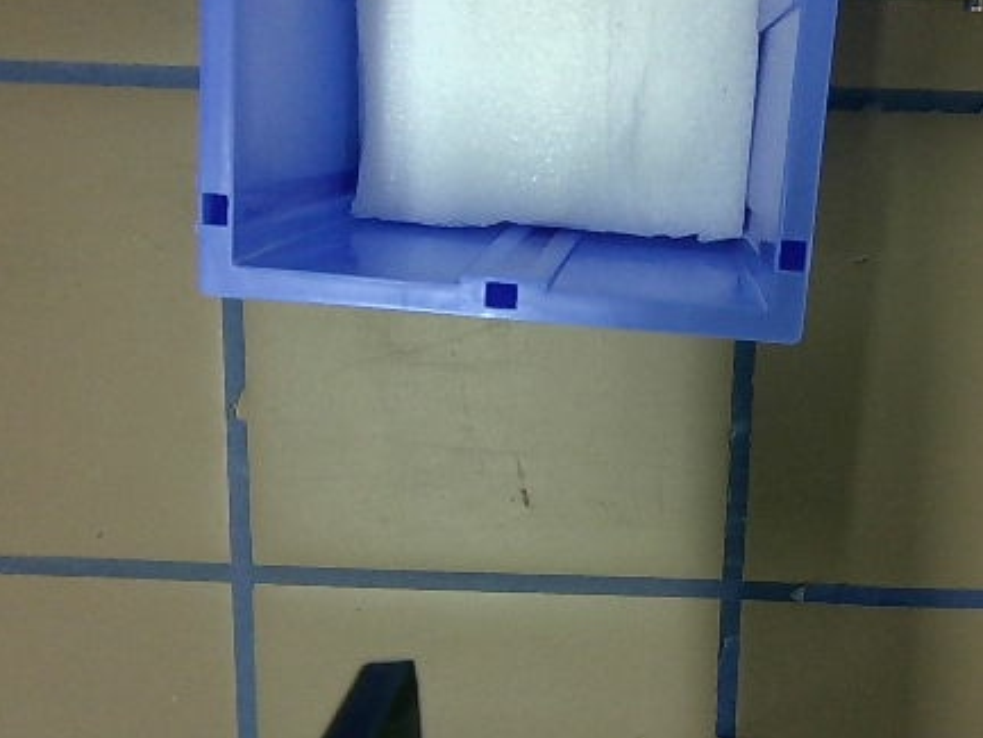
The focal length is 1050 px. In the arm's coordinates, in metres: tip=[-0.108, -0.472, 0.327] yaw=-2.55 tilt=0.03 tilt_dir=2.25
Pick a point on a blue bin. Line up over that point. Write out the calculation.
Blue bin: pixel (284, 239)
Spot straight below the gripper: (680, 326)
Error right in the image ≈ -0.147 m
Error up in the image ≈ 0.052 m
Image right, in the arm's axes = (cos(yaw), sin(yaw)) = (cos(-2.55), sin(-2.55)) = (-0.830, -0.558)
Image up, in the arm's axes = (-sin(yaw), cos(yaw)) = (0.558, -0.830)
Move = error right × image right + error up × image up = -0.147 × (-0.830, -0.558) + 0.052 × (0.558, -0.830) = (0.151, 0.039) m
Goal = tip + move = (-0.108, -0.472) + (0.151, 0.039) = (0.043, -0.433) m
Distance to move = √(0.151² + 0.039²) = 0.156 m
Lined up to begin with (within 0.02 m)? 0.156 ≥ 0.02, so no
